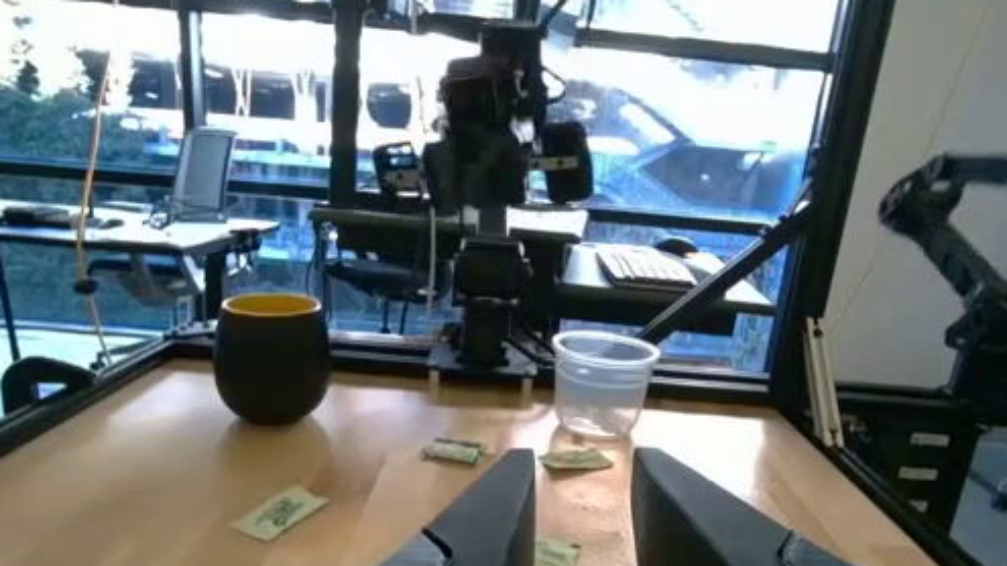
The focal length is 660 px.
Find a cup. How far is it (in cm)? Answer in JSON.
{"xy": [271, 330], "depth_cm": 57.0}
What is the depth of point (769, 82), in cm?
319.5
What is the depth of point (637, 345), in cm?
67.2
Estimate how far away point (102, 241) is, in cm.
181.8
